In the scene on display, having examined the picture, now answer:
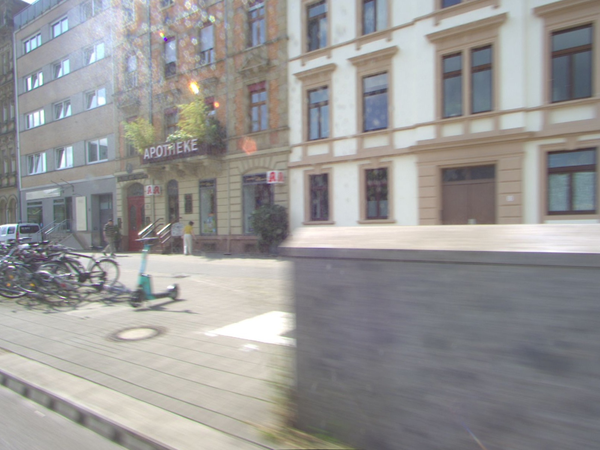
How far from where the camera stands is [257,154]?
1690cm

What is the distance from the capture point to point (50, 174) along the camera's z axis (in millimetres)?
28301

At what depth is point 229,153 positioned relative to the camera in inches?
708

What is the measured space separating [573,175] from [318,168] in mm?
8761

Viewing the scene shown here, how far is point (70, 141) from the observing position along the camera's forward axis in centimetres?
2665

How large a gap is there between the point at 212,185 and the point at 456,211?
11877 mm

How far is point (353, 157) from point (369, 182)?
3.66ft

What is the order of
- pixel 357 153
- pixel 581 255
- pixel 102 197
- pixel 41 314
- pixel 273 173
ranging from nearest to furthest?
pixel 581 255, pixel 41 314, pixel 357 153, pixel 273 173, pixel 102 197

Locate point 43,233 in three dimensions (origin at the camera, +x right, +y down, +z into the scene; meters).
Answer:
(-18.75, 0.57, 27.84)

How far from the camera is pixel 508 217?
11365 mm

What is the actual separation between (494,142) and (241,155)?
1070 cm

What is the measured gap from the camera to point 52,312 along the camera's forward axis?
6.55 m

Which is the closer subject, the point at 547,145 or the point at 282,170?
the point at 547,145

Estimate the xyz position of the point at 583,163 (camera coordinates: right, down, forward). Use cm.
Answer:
(847, -177, 1066)

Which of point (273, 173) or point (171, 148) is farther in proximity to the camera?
point (171, 148)

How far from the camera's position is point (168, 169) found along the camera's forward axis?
19.2 meters

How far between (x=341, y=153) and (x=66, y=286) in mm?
10552

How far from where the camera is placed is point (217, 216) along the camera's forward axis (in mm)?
18603

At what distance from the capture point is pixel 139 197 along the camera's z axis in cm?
2245

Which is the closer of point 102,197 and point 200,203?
point 200,203

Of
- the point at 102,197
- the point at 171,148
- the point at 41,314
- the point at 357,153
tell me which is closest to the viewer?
the point at 41,314

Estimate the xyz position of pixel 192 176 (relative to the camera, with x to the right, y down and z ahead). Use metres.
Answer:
(-5.61, -2.46, 19.58)

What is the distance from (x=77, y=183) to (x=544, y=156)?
2745cm
